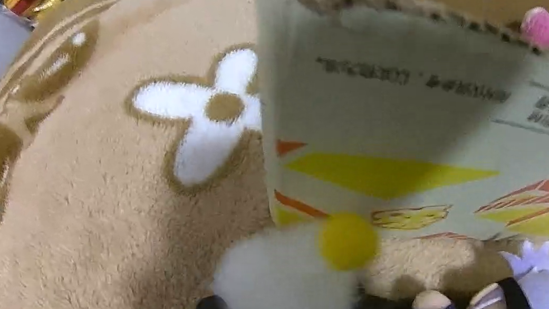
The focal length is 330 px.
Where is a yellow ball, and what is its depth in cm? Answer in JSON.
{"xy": [349, 242], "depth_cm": 10.3}
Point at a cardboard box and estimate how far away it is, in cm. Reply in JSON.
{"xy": [403, 116], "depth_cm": 5.8}
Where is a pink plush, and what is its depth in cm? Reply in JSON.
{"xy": [541, 27], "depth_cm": 13.4}
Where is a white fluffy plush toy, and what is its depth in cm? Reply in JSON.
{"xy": [287, 306], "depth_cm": 9.2}
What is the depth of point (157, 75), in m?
0.18
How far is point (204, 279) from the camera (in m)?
0.13
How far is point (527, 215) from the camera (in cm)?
10.2
